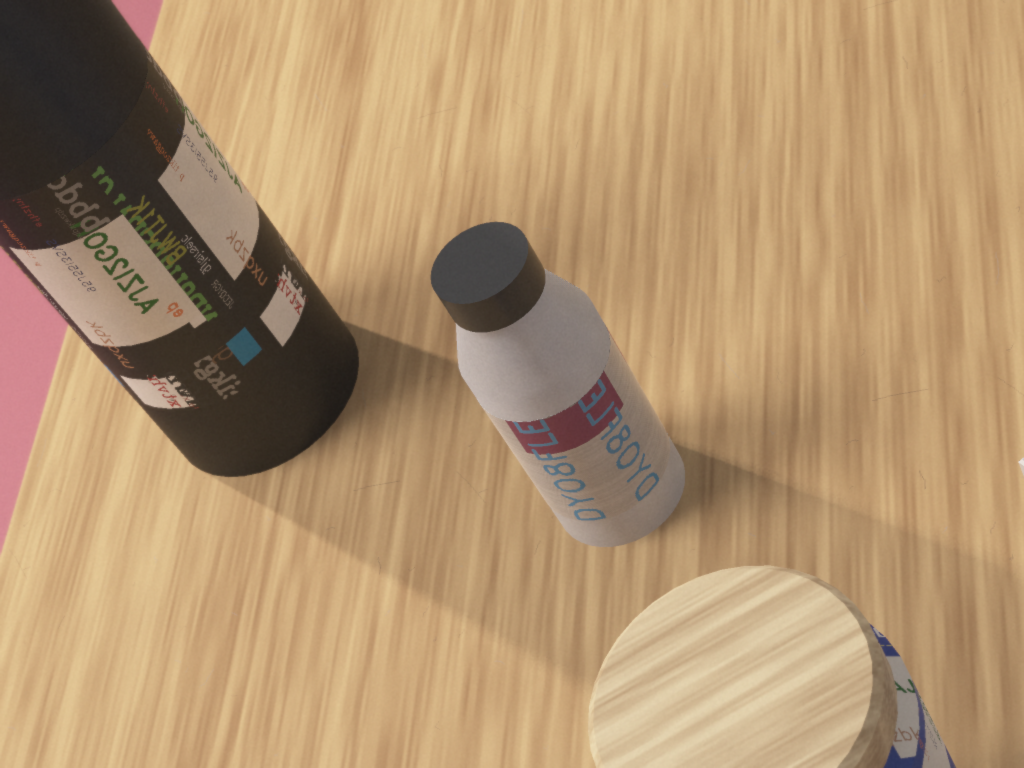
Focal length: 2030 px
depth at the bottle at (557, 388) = 58.0 cm
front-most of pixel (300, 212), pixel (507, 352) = pixel (507, 352)
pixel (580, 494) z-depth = 61.6 cm
